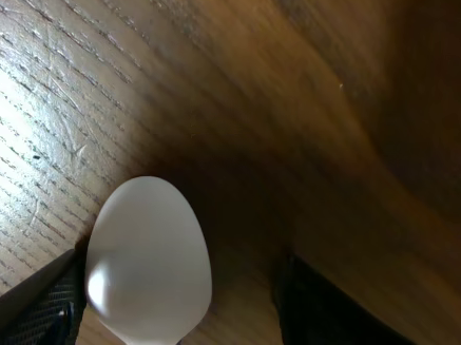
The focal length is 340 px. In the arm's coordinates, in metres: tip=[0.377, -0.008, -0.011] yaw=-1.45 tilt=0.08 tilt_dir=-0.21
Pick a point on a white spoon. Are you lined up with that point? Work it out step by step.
White spoon: at (147, 267)
Going straight down, the gripper lands at: (179, 279)
Offset right in the image ≈ -0.009 m
Offset up in the image ≈ 0.011 m
Image right, in the arm's axes = (cos(yaw), sin(yaw)) = (cos(-1.45), sin(-1.45)) = (0.121, -0.993)
Image up, in the arm's axes = (-sin(yaw), cos(yaw)) = (0.993, 0.121)
Move = offset right × image right + offset up × image up = -0.009 × (0.121, -0.993) + 0.011 × (0.993, 0.121) = (0.010, 0.010) m
Target = tip + move = (0.377, -0.008) + (0.010, 0.010) = (0.387, 0.002) m
Distance to move = √(0.010² + 0.010²) = 0.014 m
Lined up (within 0.02 m)? 0.014 < 0.02, so yes
